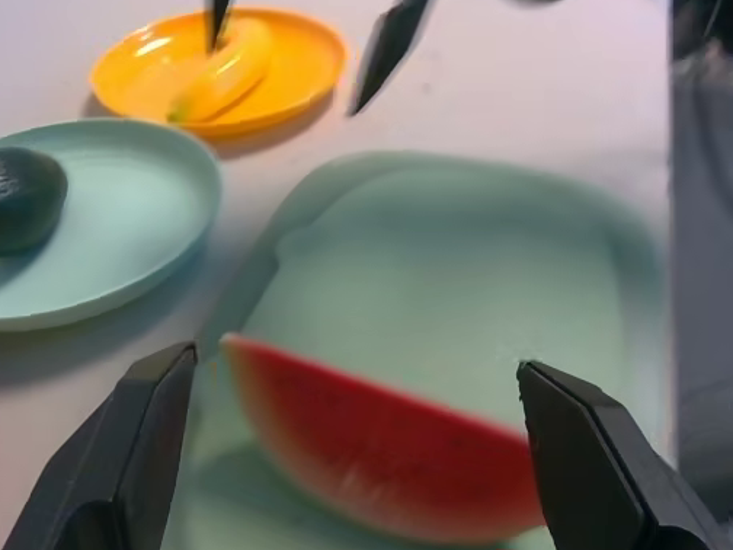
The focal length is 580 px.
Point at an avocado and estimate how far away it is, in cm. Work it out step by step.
Location: (0, 197)
Edge pixels: (0, 147), (0, 256)
Size in pixels = 256 − 147 = 109 px
Physical size ≈ 5.9 cm
Distance = focal length × physical size ÷ size in pixels = 580 × 5.9 ÷ 109 = 31.4 cm
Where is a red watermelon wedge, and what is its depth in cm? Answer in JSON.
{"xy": [415, 469], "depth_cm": 18.3}
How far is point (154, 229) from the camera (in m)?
0.344
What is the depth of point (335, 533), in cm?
22.5
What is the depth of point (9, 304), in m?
0.308
